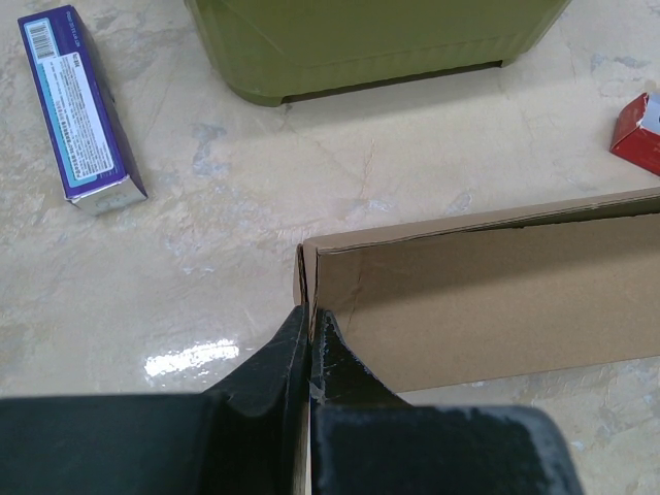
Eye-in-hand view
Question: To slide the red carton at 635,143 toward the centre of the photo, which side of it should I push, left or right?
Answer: right

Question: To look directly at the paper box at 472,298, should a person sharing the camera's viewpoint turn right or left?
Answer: right

